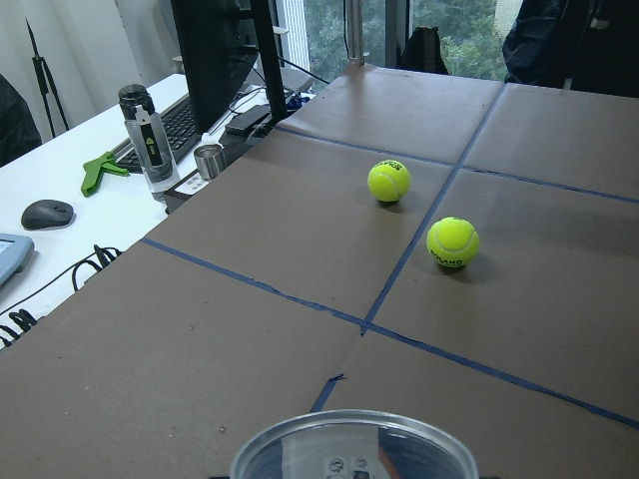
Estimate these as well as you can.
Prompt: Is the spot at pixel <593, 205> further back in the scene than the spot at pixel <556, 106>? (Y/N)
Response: N.

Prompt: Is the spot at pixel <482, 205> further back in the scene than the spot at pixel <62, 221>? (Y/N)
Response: N.

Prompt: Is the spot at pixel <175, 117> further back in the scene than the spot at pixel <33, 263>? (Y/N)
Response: Y.

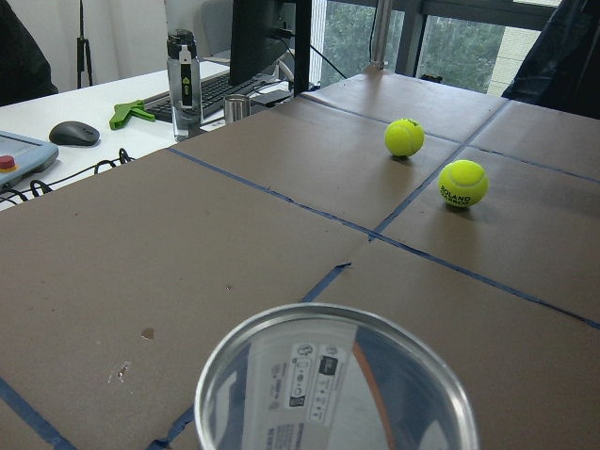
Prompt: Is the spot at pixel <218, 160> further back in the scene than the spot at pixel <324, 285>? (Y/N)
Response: Y.

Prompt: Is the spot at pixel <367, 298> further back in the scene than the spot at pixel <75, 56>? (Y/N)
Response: N.

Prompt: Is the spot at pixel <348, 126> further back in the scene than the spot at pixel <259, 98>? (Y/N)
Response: N.

